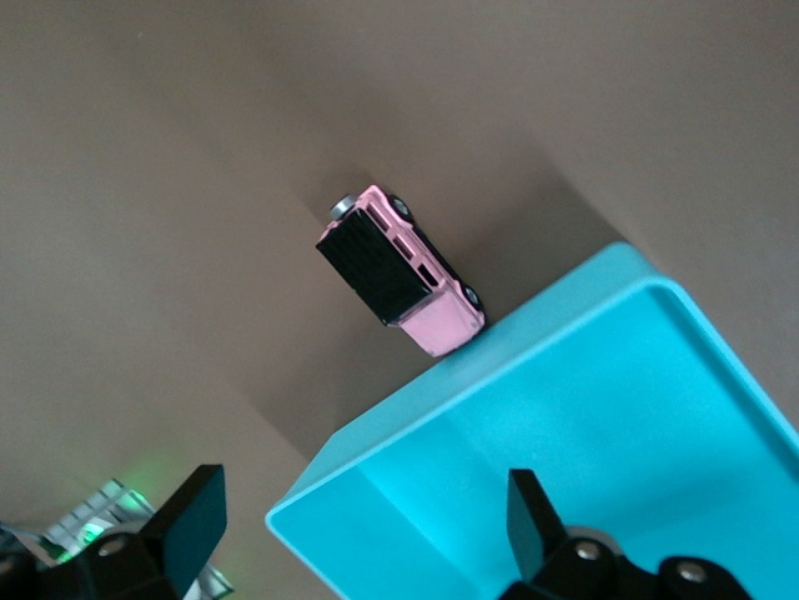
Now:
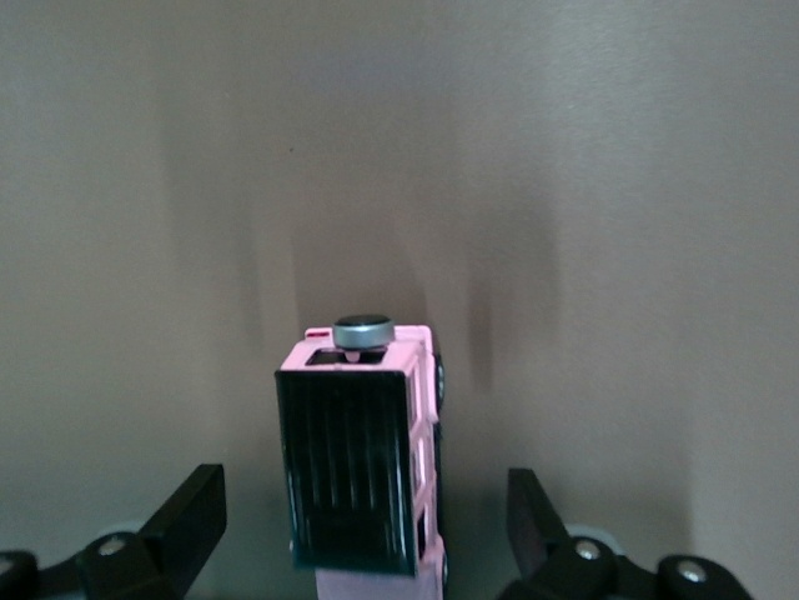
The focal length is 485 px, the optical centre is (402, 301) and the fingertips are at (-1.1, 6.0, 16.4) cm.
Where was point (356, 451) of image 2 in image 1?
[366, 253]
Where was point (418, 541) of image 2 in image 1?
[425, 277]
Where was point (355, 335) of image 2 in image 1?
[339, 209]
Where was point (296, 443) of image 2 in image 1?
[343, 269]
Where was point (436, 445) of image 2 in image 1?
[423, 239]
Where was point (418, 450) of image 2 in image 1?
[399, 240]
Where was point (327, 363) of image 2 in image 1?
[333, 228]
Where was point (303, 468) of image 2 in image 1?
[353, 277]
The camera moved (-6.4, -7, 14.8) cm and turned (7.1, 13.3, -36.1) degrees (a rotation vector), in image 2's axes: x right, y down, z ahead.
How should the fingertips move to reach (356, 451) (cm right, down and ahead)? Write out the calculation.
Same point in image 1: (366, 253)
Lens distortion: small
With the camera's turn undone = (366, 253) rotated by (-7.1, -13.3, 36.1) degrees = (275, 261)
Disparity in y = 261 − 451 = -190 px
Pixels from centre = 261 − 301 = -40 px
Depth = (focal length × move down − pixels from centre × move ahead) ÷ disparity = (485 × (-7) − (-40) × 14.8) ÷ (-190) = (-3395 − (-592)) ÷ (-190) = -2803 ÷ (-190) = 14.8 cm
Right of the camera = (x − centre x) × depth ÷ focal length = (356 − 402) × 14.8 ÷ 485 = -1.4 cm
Down from the camera = (y − centre y) × depth ÷ focal length = (451 − 301) × 14.8 ÷ 485 = 4.6 cm
From the fingertips = (right, down, depth) − fingertips = (-1.4, 4.6, 14.8) − (-1.1, 6.0, 16.4) = (-0.3, -1.4, -1.6) cm
Is that point where the fingertips would close? maybe
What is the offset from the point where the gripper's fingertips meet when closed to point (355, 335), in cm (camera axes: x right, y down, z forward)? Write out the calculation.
Same point in image 1: (339, 209)
Lens distortion: small
With the camera's turn undone = (339, 209) rotated by (-7.1, -13.3, 36.1) degrees = (280, 209)
Disparity in y = 209 − 335 = -126 px
Pixels from centre = 209 − 301 = -92 px
Depth = (focal length × move down − pixels from centre × move ahead) ÷ disparity = (485 × (-7) − (-92) × 14.8) ÷ (-126) = (-3395 − (-1361.6)) ÷ (-126) = -2033.4 ÷ (-126) = 16.1 cm
Right of the camera = (x − centre x) × depth ÷ focal length = (355 − 402) × 16.1 ÷ 485 = -1.6 cm
Down from the camera = (y − centre y) × depth ÷ focal length = (335 − 301) × 16.1 ÷ 485 = 1.1 cm
From the fingertips = (right, down, depth) − fingertips = (-1.6, 1.1, 16.1) − (-1.1, 6.0, 16.4) = (-0.5, -4.9, -0.3) cm
Is that point where the fingertips would close? no
